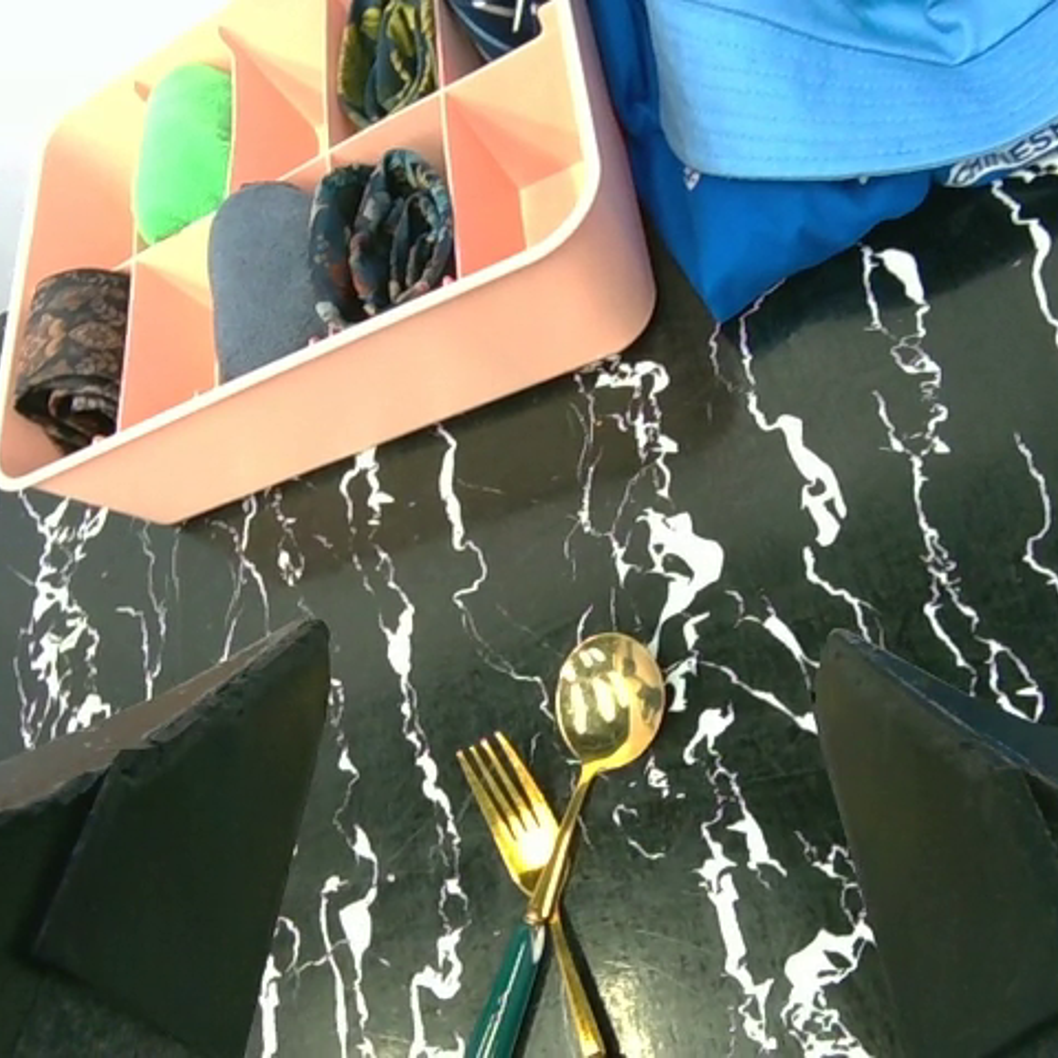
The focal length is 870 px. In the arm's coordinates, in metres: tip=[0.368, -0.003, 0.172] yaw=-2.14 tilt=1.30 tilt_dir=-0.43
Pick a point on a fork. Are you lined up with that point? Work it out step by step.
Fork: pixel (514, 810)
Going straight down, the gripper lands at: (778, 765)
Gap right in the image ≈ -0.096 m
Gap up in the image ≈ -0.009 m
Image right, in the arm's axes = (cos(yaw), sin(yaw)) = (cos(-2.14), sin(-2.14)) = (-0.539, -0.842)
Image up, in the arm's axes = (-sin(yaw), cos(yaw)) = (0.842, -0.539)
Move = gap right × image right + gap up × image up = -0.096 × (-0.539, -0.842) + (-0.009) × (0.842, -0.539) = (0.044, 0.086) m
Goal = tip + move = (0.368, -0.003) + (0.044, 0.086) = (0.412, 0.083) m
Length of the move = √(0.044² + 0.086²) = 0.097 m
Lined up (within 0.02 m)? 0.097 ≥ 0.02, so no
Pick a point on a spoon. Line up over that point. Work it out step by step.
Spoon: pixel (609, 684)
Going straight down, the gripper lands at: (778, 765)
Gap right in the image ≈ -0.046 m
Gap up in the image ≈ 0.026 m
Image right, in the arm's axes = (cos(yaw), sin(yaw)) = (cos(-2.14), sin(-2.14)) = (-0.539, -0.842)
Image up, in the arm's axes = (-sin(yaw), cos(yaw)) = (0.842, -0.539)
Move = gap right × image right + gap up × image up = -0.046 × (-0.539, -0.842) + 0.026 × (0.842, -0.539) = (0.047, 0.025) m
Goal = tip + move = (0.368, -0.003) + (0.047, 0.025) = (0.415, 0.022) m
Length of the move = √(0.047² + 0.025²) = 0.053 m
Lined up already (within 0.02 m)? 0.053 ≥ 0.02, so no
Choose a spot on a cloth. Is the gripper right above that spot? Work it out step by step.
Cloth: pixel (73, 331)
Going straight down, the gripper lands at: (778, 765)
Gap right in the image ≈ -0.278 m
Gap up in the image ≈ 0.199 m
Image right, in the arm's axes = (cos(yaw), sin(yaw)) = (cos(-2.14), sin(-2.14)) = (-0.539, -0.842)
Image up, in the arm's axes = (-sin(yaw), cos(yaw)) = (0.842, -0.539)
Move = gap right × image right + gap up × image up = -0.278 × (-0.539, -0.842) + 0.199 × (0.842, -0.539) = (0.317, 0.127) m
Goal = tip + move = (0.368, -0.003) + (0.317, 0.127) = (0.685, 0.124) m
Length of the move = √(0.317² + 0.127²) = 0.341 m
Lined up (within 0.02 m)? 0.341 ≥ 0.02, so no
